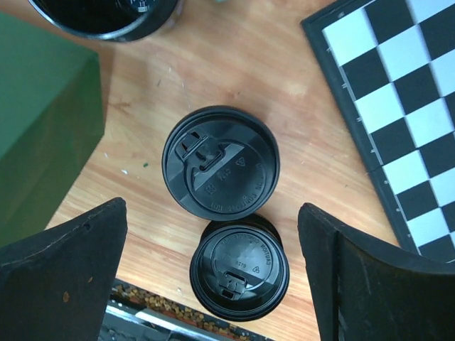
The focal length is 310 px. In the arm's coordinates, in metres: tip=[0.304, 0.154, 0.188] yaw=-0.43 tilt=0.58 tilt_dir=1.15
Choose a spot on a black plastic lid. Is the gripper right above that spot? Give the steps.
Black plastic lid: at (221, 152)
Spot straight below the gripper: (217, 163)
Offset right in the image ~ 0.003 m
Offset up in the image ~ 0.008 m
Image right, in the arm's axes = (cos(yaw), sin(yaw)) = (cos(-0.43), sin(-0.43)) = (0.909, -0.417)
Image up, in the arm's axes = (-sin(yaw), cos(yaw)) = (0.417, 0.909)
Move = offset right * image right + offset up * image up = 0.003 * (0.909, -0.417) + 0.008 * (0.417, 0.909) = (0.006, 0.006) m
Target = tip + move = (0.304, 0.154) + (0.006, 0.006) = (0.310, 0.160) m
Length of the move = sqrt(0.006**2 + 0.006**2) = 0.008 m
Lined up (within 0.02 m)? 0.008 < 0.02, so yes
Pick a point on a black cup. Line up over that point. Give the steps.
Black cup: at (89, 23)
Spot straight below the gripper: (217, 163)
Offset right in the image ~ -0.085 m
Offset up in the image ~ 0.096 m
Image right, in the arm's axes = (cos(yaw), sin(yaw)) = (cos(-0.43), sin(-0.43)) = (0.909, -0.417)
Image up, in the arm's axes = (-sin(yaw), cos(yaw)) = (0.417, 0.909)
Move = offset right * image right + offset up * image up = -0.085 * (0.909, -0.417) + 0.096 * (0.417, 0.909) = (-0.037, 0.123) m
Target = tip + move = (0.304, 0.154) + (-0.037, 0.123) = (0.267, 0.277) m
Length of the move = sqrt((-0.037)**2 + 0.123**2) = 0.128 m
Lined up before moving (within 0.02 m)? 0.128 >= 0.02, so no
